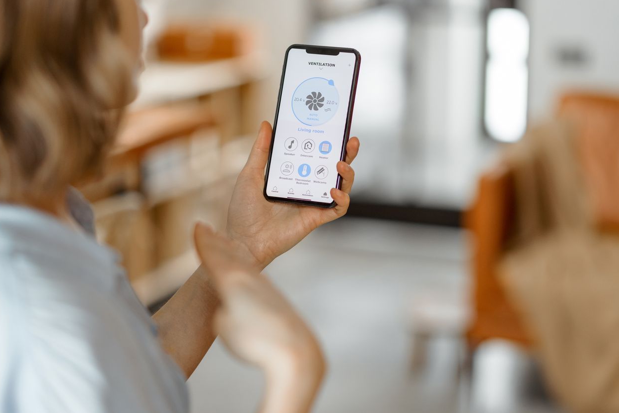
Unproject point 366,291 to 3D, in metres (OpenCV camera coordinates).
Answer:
(0.22, 0.32, 3.61)

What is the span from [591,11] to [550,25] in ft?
0.56

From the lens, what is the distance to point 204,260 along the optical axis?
2.16 feet

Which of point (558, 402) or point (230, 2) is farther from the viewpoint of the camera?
point (230, 2)

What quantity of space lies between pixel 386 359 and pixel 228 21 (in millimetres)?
1957

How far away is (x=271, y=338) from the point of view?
59cm

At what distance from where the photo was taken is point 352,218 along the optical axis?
4.41m

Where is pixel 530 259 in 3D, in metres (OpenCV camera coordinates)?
(0.65, 0.16, 2.77)

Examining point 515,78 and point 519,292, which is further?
point 515,78

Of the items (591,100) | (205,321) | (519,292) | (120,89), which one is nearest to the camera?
(120,89)

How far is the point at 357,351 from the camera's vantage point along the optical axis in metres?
3.08

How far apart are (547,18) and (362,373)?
1818 millimetres

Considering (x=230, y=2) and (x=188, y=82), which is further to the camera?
(x=230, y=2)

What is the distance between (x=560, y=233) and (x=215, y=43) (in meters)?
1.86

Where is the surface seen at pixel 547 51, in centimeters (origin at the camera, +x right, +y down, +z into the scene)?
(100, -65, 392)

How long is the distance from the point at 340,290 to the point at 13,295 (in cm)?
311

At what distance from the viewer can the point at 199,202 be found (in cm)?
376

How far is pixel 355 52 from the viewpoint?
928 mm

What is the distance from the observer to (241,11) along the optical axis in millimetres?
4477

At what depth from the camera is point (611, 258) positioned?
279 centimetres

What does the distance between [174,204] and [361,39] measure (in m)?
1.32

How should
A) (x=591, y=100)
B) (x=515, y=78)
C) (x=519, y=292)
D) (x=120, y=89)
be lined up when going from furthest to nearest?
(x=515, y=78) → (x=591, y=100) → (x=519, y=292) → (x=120, y=89)

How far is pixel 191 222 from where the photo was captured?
3.70 metres
